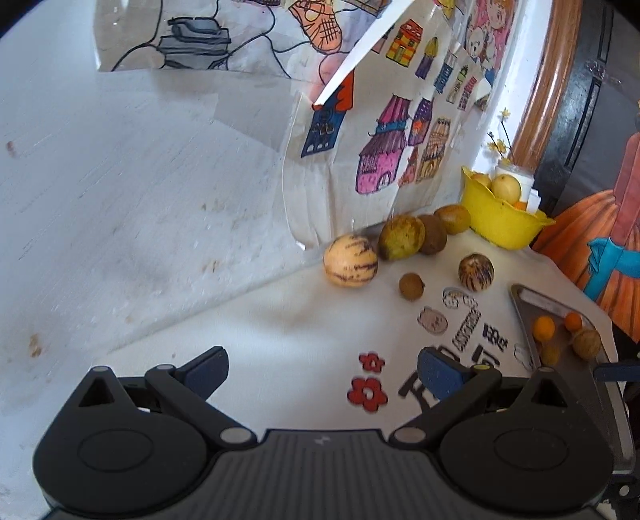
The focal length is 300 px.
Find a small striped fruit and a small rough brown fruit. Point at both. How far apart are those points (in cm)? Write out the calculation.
Small striped fruit: at (350, 261), depth ≈ 27.3 cm
Small rough brown fruit: at (412, 286), depth ≈ 30.0 cm
Difference across the image ≈ 7.2 cm
Depth difference = 30.0 − 27.3 = 2.7 cm
Straight-line distance = √(difference across the image² + depth difference²) = √(7.2² + 2.7²) = 7.7 cm
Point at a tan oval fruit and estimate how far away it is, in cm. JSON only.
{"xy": [454, 215], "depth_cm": 46.5}
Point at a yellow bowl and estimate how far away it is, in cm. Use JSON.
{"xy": [510, 228], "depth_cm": 45.9}
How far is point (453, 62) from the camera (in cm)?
27.4
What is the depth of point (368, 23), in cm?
16.1
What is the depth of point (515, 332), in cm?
31.1
